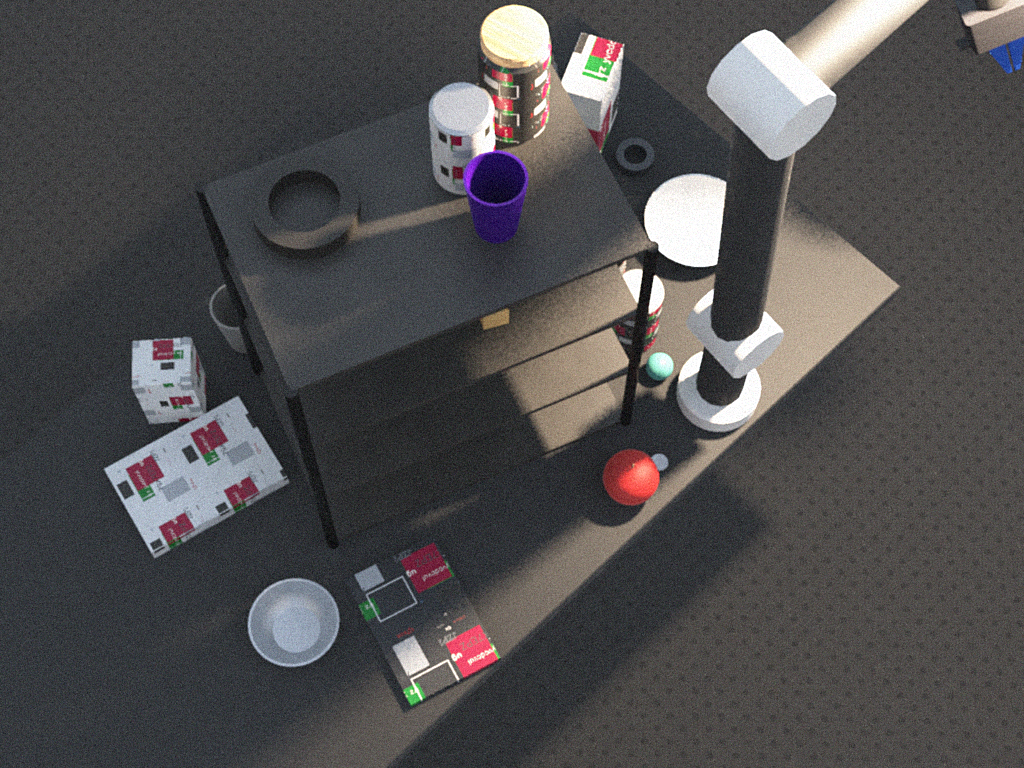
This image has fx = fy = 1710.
Q1. Between the can at 459,131 and point 571,451, what's the distance?
A1. 0.61 m

Q2. Which is closest to the camera between the jar at 515,71 and the book at 422,620?
A2. the jar

Q3. Which is more close to camera, point 571,451 or the can at 459,131?
A3. the can at 459,131

Q4. Between point 701,616 and point 361,607, what's closest to the camera?
A4. point 361,607

Q5. Could you check if point 43,636 is closer to the camera than 5 m? Yes or no?
A5. yes

